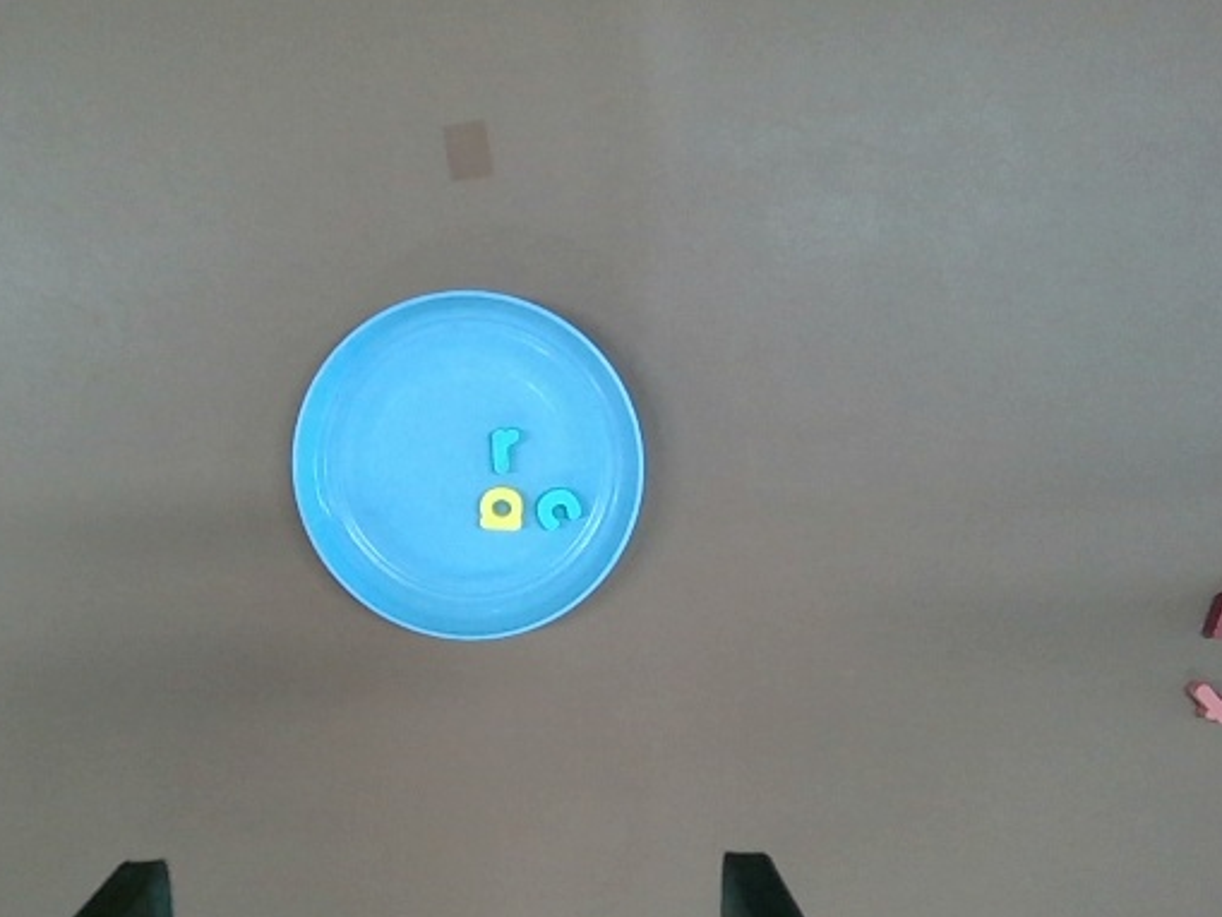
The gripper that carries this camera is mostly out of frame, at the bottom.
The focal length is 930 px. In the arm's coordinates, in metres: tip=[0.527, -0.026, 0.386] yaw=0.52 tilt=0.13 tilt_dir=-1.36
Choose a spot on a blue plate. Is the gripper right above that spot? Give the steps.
Blue plate: pixel (387, 454)
Going straight down, the gripper lands at: (521, 491)
Error right in the picture ≈ -0.076 m
Error up in the picture ≈ 0.022 m
Picture right, in the arm's axes = (cos(yaw), sin(yaw)) = (cos(0.52), sin(0.52)) = (0.868, 0.497)
Picture up, in the arm's axes = (-sin(yaw), cos(yaw)) = (-0.497, 0.868)
Move = error right × picture right + error up × picture up = -0.076 × (0.868, 0.497) + 0.022 × (-0.497, 0.868) = (-0.077, -0.019) m
New position = tip + move = (0.527, -0.026) + (-0.077, -0.019) = (0.450, -0.045) m
Distance to move = √((-0.077)² + (-0.019)²) = 0.079 m
Lined up (within 0.02 m)? 0.079 ≥ 0.02, so no
